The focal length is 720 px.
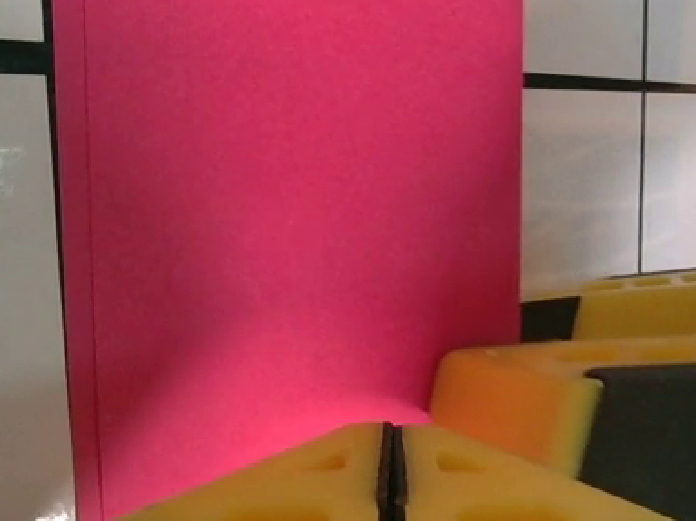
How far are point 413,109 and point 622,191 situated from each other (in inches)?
4.72

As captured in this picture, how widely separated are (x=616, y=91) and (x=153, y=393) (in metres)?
0.172

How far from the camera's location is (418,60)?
0.132 metres

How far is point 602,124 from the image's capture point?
20.9cm

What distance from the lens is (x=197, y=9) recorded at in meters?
0.101

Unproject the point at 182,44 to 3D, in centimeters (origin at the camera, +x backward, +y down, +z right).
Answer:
(-10.0, -3.0, -2.3)

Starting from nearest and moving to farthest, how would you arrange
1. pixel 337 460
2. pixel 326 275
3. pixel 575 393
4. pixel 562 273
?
pixel 337 460 < pixel 575 393 < pixel 326 275 < pixel 562 273

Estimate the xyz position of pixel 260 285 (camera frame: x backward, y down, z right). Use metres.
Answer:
(-0.116, 0.004, -0.014)

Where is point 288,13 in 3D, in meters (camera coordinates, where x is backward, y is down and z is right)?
(-0.112, -0.039, -0.010)

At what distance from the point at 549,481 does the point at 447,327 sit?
2.84 inches

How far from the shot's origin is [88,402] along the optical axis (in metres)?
0.097

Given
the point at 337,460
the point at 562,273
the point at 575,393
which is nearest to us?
the point at 337,460

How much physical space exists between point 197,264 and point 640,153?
0.180m

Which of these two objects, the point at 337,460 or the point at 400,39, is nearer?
the point at 337,460

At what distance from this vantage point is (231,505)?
0.073 meters

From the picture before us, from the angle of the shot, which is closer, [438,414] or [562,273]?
[438,414]

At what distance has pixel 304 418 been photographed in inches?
4.97

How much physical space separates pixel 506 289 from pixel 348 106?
5.7cm

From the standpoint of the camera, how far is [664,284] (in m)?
0.162

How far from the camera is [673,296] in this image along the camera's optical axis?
158 millimetres

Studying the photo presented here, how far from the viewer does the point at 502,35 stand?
0.476 feet

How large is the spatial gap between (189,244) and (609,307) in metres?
0.101

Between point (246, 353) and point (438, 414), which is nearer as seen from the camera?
point (246, 353)
